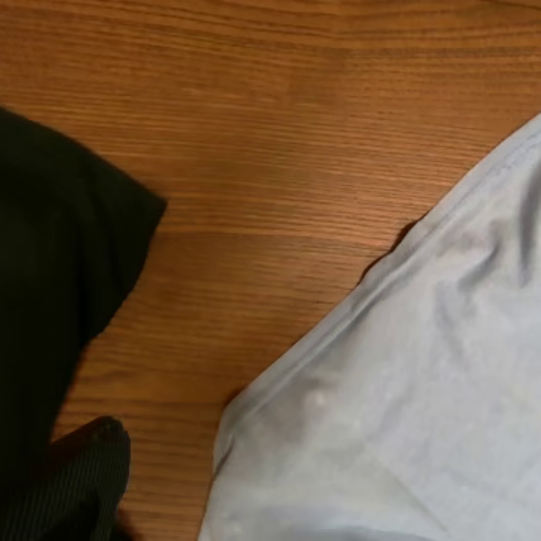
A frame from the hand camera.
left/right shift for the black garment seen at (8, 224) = left by 19 centimetres
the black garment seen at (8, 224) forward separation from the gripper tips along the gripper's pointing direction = 19 centimetres
